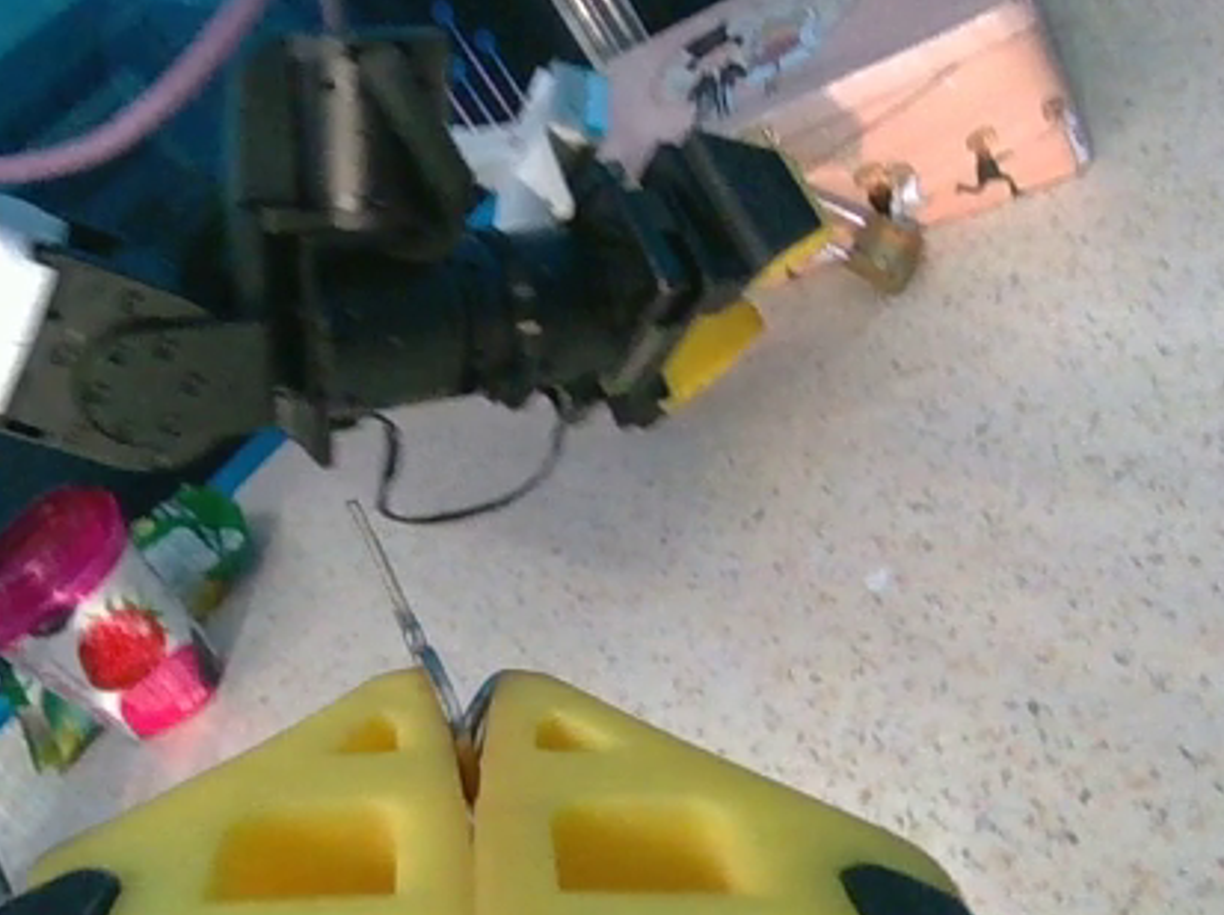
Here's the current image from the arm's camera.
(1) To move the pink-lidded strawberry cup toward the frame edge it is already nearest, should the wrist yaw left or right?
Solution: Right
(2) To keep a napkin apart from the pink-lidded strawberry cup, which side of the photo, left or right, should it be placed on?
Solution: Right
